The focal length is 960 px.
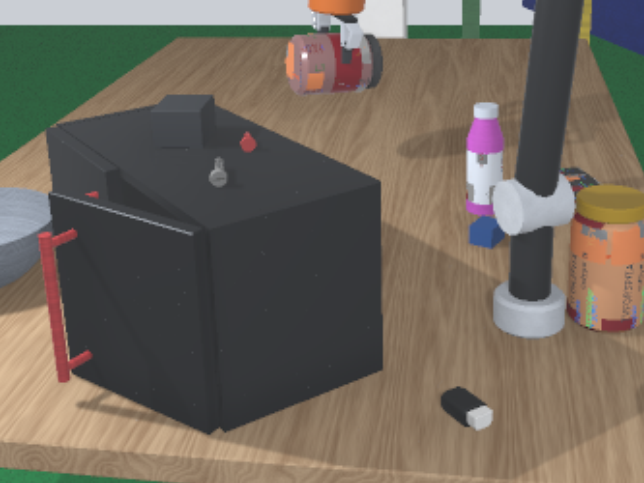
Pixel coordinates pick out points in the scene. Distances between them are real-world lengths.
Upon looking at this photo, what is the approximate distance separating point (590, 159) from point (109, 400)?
32.76 inches

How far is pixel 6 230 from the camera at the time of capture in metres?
1.160

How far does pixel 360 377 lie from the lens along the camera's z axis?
89.0cm

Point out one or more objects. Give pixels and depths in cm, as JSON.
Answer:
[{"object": "jar", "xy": [610, 257], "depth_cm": 91.2}, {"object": "bottle", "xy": [484, 159], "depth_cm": 119.5}, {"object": "plug", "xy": [467, 408], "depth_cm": 81.1}]

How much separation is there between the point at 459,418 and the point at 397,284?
263mm

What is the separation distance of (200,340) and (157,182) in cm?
15.5

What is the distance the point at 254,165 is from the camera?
2.886 feet

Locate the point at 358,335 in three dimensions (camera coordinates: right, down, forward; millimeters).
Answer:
(33, 83, 871)

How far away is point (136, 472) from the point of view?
0.812 meters

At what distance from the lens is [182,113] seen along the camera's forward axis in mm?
915

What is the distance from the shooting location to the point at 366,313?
0.868 meters

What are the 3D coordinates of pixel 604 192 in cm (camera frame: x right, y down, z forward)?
(27.4, -4.8, 93.6)

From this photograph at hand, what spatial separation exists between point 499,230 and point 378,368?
321 mm

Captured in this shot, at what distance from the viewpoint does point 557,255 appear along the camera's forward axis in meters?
1.112

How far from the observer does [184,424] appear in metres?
0.829
